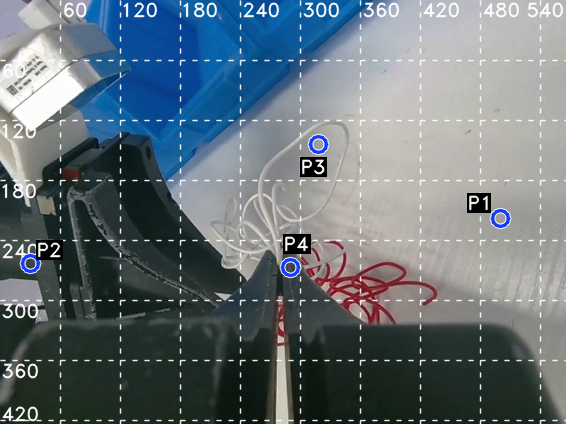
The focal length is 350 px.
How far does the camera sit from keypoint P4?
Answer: 0.120 meters
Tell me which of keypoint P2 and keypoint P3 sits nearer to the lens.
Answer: keypoint P2
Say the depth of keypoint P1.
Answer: 0.170 meters
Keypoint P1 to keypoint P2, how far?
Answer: 0.236 meters
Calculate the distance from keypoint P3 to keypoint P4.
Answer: 0.165 meters
